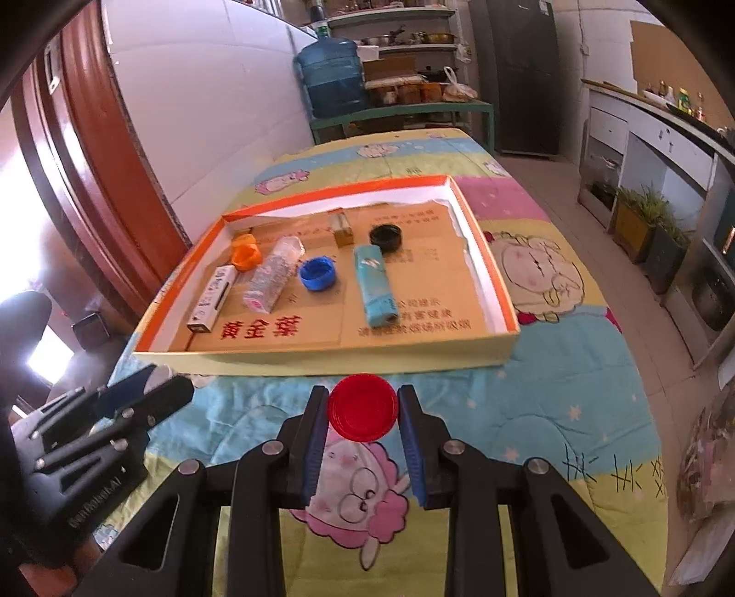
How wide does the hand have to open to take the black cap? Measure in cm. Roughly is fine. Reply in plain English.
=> 3 centimetres, roughly.
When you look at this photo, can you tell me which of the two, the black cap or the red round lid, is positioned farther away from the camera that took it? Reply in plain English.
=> That's the black cap.
